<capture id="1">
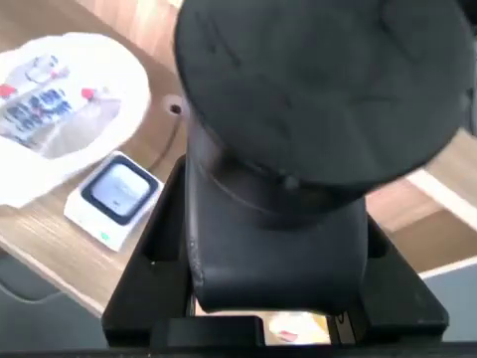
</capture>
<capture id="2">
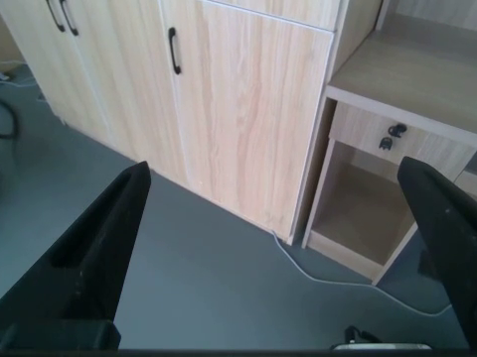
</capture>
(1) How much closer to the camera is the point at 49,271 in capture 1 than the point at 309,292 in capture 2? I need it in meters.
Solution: 0.648 meters
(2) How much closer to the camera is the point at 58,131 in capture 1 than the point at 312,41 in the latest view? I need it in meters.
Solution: 0.130 meters
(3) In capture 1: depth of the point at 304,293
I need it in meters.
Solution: 0.071 meters
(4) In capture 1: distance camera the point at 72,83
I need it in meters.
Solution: 0.576 meters
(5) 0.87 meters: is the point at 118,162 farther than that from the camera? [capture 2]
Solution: yep
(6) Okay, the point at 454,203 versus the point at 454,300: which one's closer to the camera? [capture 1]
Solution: the point at 454,203
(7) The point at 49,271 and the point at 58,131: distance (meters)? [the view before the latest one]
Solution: 0.235 meters
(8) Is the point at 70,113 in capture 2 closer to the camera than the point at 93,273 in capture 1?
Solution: nope
